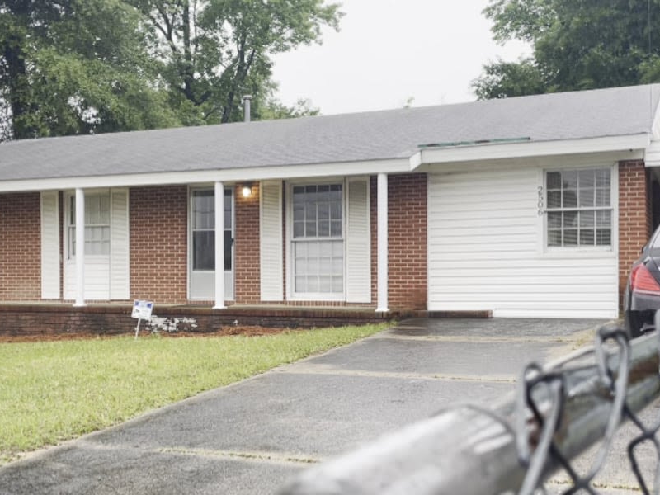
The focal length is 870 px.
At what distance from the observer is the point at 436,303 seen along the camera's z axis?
14.7 metres

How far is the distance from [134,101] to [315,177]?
16975 millimetres

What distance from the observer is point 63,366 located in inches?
374

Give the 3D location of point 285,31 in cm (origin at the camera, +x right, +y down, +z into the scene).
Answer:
(-203, -988, 3989)

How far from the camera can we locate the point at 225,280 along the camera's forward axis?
16.4 meters

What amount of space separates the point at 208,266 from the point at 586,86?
1760 cm

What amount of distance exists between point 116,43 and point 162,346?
22.9 meters

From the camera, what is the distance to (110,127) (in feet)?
101

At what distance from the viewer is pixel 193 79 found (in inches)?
1542

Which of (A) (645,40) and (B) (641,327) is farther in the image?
(A) (645,40)

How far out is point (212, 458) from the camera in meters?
5.34

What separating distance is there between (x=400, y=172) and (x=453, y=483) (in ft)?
44.3

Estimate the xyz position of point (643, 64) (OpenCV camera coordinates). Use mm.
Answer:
(9760, -5705, 27703)

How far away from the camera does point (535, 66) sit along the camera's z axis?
107 feet

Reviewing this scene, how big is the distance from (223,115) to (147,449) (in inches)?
1372

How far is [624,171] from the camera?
523 inches

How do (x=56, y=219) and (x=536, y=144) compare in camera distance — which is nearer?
(x=536, y=144)

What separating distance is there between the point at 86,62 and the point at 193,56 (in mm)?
9601

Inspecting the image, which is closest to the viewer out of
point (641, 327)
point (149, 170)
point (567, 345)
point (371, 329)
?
point (641, 327)

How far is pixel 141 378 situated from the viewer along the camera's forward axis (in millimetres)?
8493

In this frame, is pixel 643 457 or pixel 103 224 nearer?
pixel 643 457

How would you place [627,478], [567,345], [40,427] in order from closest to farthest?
1. [627,478]
2. [40,427]
3. [567,345]

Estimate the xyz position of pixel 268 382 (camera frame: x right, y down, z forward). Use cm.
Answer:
(-56, 123, 796)
